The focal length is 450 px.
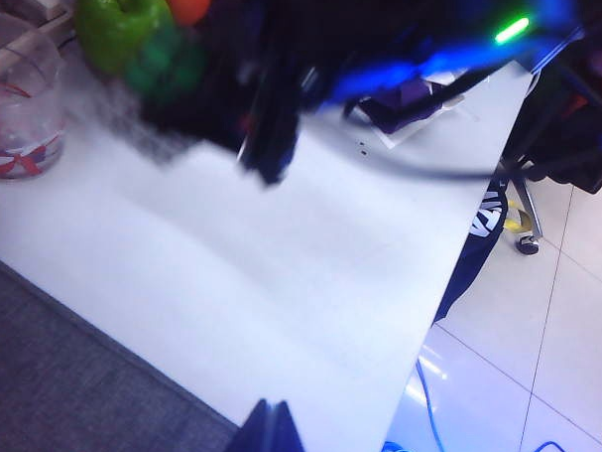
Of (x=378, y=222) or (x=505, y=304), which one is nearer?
(x=378, y=222)

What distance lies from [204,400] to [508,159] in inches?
48.62

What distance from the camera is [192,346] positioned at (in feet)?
1.098

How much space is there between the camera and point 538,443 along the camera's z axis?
4.136ft

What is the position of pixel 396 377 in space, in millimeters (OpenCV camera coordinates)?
(81, 130, 383)

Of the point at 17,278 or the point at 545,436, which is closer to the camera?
the point at 17,278

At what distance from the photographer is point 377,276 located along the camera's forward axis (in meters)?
0.422

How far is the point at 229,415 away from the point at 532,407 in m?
1.288

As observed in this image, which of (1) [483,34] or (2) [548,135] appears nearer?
(1) [483,34]

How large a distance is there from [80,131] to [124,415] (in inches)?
8.99

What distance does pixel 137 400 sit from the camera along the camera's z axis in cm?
28.8

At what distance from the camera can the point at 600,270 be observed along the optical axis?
1697 millimetres

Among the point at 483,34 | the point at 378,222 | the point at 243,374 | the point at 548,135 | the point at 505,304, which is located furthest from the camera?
the point at 505,304

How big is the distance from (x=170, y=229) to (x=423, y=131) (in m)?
0.328

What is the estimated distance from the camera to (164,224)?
369 millimetres

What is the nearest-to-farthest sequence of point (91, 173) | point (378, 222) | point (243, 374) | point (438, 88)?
point (243, 374) < point (91, 173) < point (378, 222) < point (438, 88)

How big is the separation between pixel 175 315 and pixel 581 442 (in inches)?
57.73

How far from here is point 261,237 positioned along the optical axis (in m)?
0.395

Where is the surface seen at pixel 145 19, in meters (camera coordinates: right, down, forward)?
(-0.126, -0.168, 0.373)

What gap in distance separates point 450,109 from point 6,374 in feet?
1.754

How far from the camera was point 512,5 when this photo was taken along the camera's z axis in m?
0.168

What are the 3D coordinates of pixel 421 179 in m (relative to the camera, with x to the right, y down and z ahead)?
(0.135, -0.052, 0.501)

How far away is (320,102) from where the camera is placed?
0.230 meters
